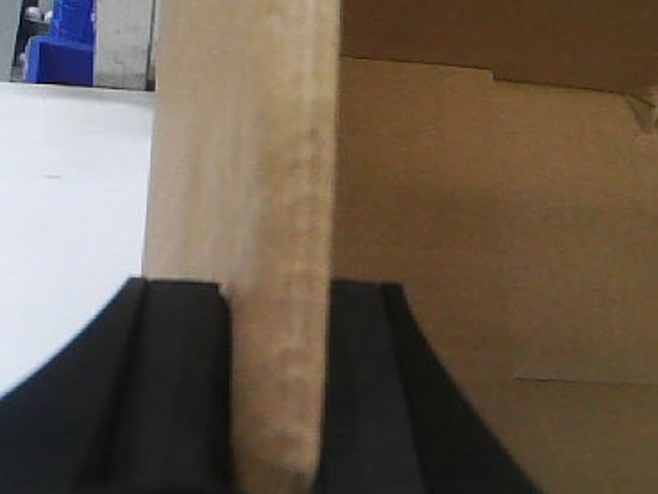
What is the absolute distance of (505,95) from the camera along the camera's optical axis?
0.400 metres

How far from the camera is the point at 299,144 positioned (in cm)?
9.1

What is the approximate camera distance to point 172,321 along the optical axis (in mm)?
101

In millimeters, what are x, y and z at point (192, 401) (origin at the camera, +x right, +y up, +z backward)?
(-14, -15, -89)

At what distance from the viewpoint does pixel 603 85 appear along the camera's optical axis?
0.408 m

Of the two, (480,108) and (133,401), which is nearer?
(133,401)

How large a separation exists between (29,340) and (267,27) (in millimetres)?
542

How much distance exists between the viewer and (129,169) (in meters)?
0.737

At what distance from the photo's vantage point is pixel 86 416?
0.264 feet

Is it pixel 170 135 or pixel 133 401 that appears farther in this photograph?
pixel 170 135

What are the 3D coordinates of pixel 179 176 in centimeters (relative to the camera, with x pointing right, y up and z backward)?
(-3.1, 1.5, -18.3)

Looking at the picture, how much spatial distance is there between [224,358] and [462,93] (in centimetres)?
31.5

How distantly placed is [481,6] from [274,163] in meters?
0.269

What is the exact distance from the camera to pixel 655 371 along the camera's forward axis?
15.04 inches

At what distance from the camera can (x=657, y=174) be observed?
40.7 centimetres

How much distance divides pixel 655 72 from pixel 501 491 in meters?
0.353

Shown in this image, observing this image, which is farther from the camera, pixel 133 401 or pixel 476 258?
pixel 476 258

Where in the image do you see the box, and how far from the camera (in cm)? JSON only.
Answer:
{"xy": [247, 108], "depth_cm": 10.2}
